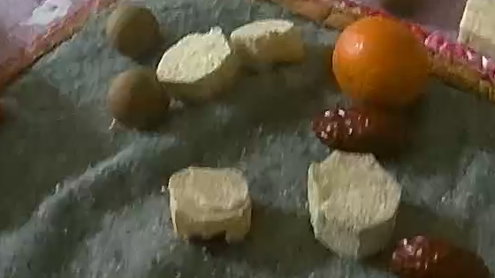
Q1. Suppose the image is cut in two down the middle and only the left piece is saved. Is the pale fruit chunk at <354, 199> in the saved piece?
A1. No.

Q2. With a dark bar growing down from the image's top, would the orange at <379, 59> stay uncovered longer than the pale fruit chunk?
A2. No.

Q3. Which half of the photo could you skip when looking for the orange at <379, 59>, left or right?
A3. Left.

